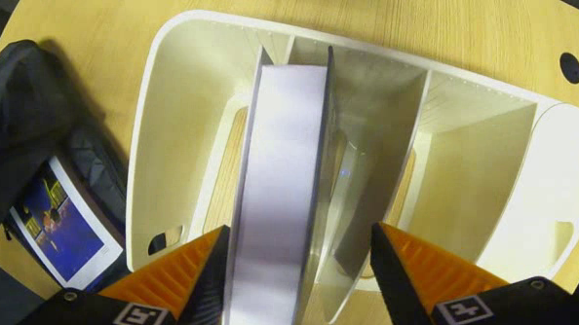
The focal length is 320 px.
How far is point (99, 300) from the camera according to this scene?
7.4 cm

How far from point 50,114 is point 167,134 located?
0.222m

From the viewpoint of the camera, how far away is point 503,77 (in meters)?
0.323

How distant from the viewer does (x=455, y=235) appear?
228 millimetres

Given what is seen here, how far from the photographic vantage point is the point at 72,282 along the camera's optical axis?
32.8 cm

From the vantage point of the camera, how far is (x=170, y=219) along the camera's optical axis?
30.7 centimetres

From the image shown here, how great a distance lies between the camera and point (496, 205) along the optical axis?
18.2 centimetres

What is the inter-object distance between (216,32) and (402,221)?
291 mm

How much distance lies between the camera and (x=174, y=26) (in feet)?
0.559

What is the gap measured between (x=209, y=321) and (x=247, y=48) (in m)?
0.186

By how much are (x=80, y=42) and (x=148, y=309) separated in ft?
1.583

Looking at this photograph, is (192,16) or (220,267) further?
(192,16)

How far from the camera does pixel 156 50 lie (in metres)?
0.182

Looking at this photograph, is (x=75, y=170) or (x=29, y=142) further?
(x=75, y=170)

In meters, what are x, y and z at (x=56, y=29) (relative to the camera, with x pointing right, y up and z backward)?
(-0.407, 0.234, -0.377)

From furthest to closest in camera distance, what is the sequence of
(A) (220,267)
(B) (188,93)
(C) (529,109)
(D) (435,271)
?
(B) (188,93) > (C) (529,109) > (A) (220,267) > (D) (435,271)

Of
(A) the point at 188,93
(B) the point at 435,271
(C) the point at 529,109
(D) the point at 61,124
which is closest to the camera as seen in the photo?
(B) the point at 435,271

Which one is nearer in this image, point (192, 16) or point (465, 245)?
point (192, 16)

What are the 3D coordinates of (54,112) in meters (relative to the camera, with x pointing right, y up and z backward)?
(-0.307, 0.057, -0.318)

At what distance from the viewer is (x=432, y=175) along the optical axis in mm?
309

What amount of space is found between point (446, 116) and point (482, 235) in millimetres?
117

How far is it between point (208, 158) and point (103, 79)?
20.6 centimetres

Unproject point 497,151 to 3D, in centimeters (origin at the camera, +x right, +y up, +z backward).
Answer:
(15.3, 0.2, -19.4)
